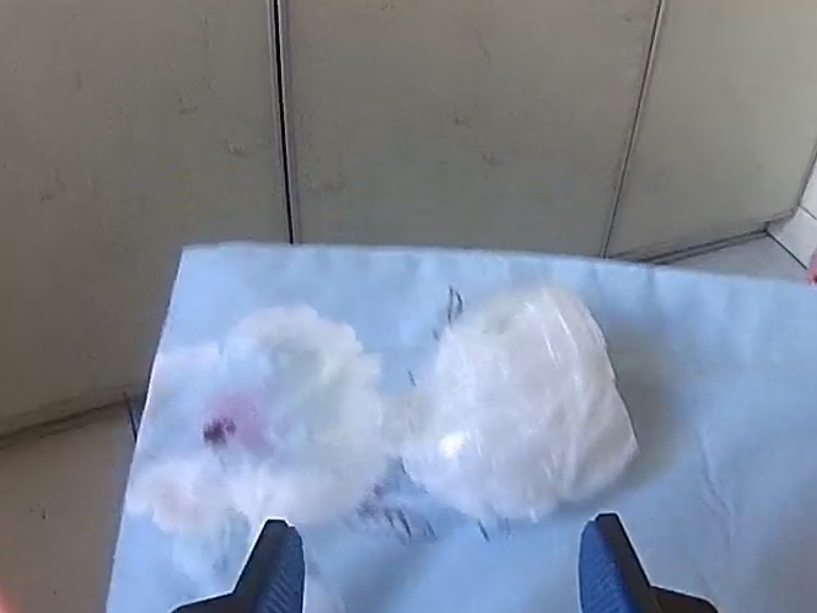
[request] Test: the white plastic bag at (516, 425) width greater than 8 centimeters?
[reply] nope
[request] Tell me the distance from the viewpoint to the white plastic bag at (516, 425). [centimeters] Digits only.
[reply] 18.7
